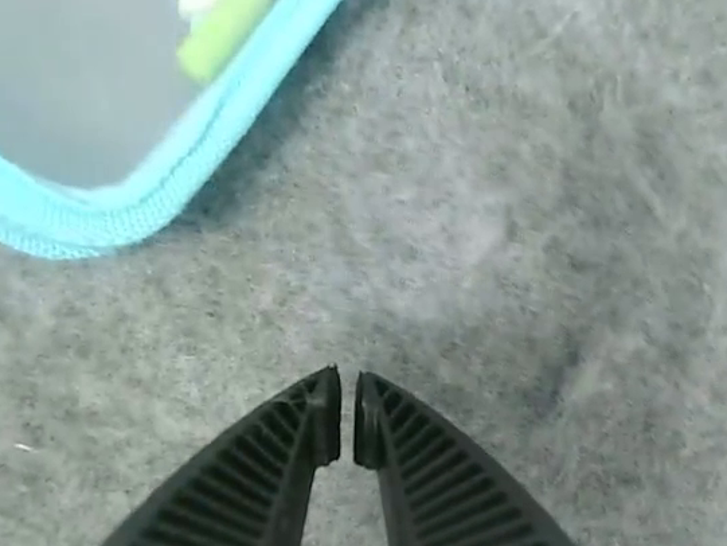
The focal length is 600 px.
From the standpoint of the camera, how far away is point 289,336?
16.1cm

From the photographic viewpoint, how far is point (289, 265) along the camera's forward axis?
0.533 feet

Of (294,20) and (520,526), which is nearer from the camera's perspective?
(520,526)

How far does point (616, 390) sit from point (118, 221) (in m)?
0.14

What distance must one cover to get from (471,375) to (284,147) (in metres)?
0.08

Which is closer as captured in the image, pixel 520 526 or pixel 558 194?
pixel 520 526

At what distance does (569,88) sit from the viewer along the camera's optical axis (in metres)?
0.18

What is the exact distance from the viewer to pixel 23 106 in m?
0.16

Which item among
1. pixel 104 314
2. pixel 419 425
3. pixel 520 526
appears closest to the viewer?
pixel 520 526

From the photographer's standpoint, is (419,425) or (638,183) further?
(638,183)

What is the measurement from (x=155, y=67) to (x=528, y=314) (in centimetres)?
11.9

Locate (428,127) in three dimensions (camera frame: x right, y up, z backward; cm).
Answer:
(1.8, 4.1, -17.0)

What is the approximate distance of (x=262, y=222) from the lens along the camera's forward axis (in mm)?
162

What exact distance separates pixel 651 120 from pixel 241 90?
0.12 metres

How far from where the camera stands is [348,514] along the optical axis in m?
0.16

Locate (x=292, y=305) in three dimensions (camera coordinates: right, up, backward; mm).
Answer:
(-19, -9, -162)

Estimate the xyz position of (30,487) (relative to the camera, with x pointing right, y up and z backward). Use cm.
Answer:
(-8.1, -5.3, -15.1)

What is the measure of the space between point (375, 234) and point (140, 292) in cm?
6.2

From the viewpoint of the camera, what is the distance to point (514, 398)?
6.60 inches

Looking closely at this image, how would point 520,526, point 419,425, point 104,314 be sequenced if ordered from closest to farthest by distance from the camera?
point 520,526
point 419,425
point 104,314

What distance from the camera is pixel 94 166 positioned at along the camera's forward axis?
0.16 m

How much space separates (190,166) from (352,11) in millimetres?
62

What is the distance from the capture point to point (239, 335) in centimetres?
15.9
